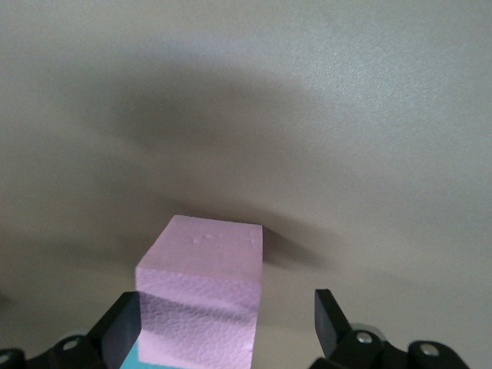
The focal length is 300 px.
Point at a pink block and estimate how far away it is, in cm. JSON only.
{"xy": [198, 276], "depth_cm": 13.4}
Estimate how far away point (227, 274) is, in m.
0.14
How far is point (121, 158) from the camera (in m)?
0.18
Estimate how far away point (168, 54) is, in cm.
16.1
